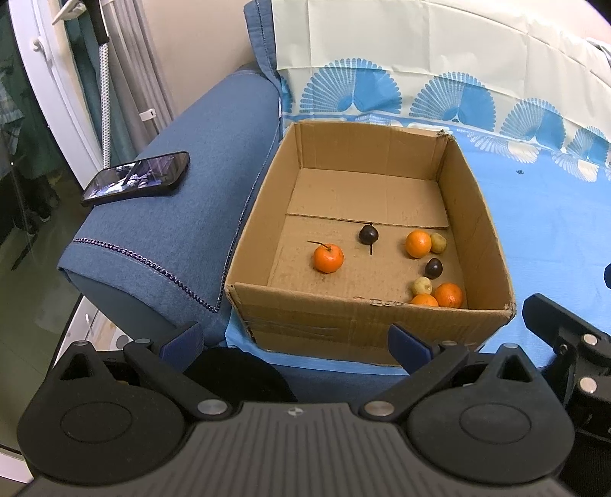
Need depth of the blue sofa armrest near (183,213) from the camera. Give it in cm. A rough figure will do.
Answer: 31 cm
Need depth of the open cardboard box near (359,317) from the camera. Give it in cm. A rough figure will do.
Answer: 25 cm
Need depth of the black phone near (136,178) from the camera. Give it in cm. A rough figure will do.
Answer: 31 cm
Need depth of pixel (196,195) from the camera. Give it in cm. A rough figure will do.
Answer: 33 cm
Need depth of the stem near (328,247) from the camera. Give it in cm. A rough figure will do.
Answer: 36 cm
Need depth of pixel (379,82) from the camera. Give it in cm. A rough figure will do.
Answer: 61 cm
